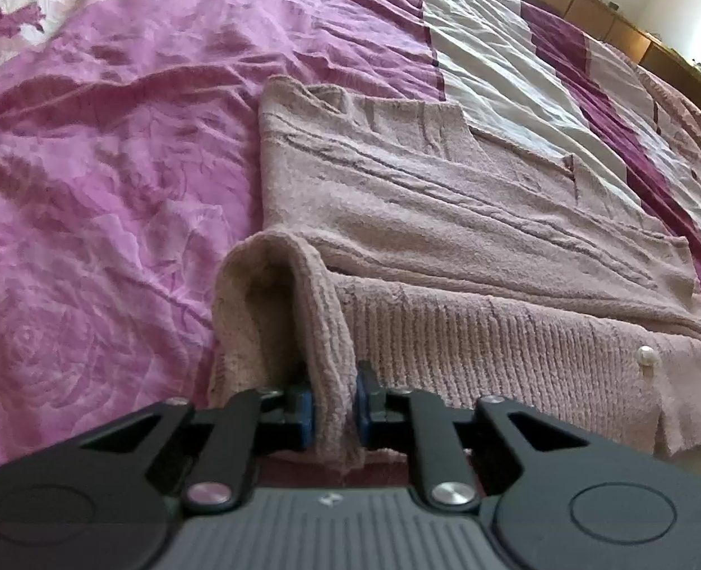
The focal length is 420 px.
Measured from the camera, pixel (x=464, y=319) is 17 cm away.
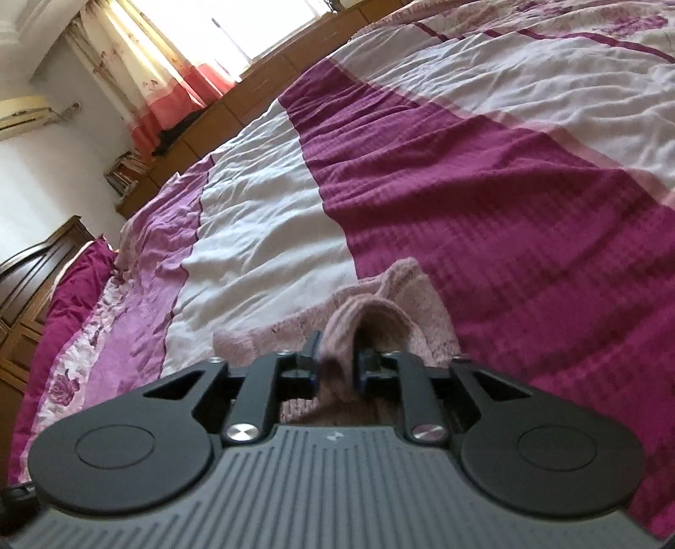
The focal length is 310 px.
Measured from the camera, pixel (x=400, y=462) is 5 cm away.
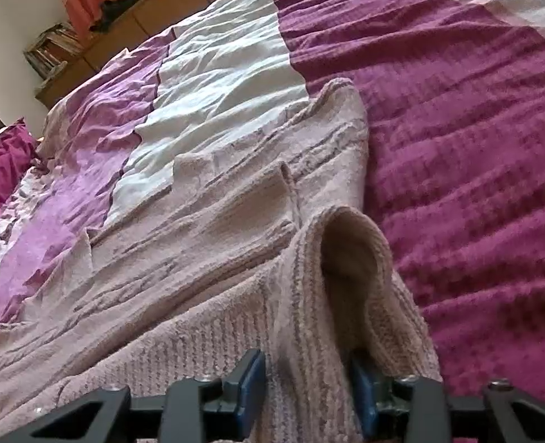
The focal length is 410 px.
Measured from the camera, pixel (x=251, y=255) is 22 cm away.
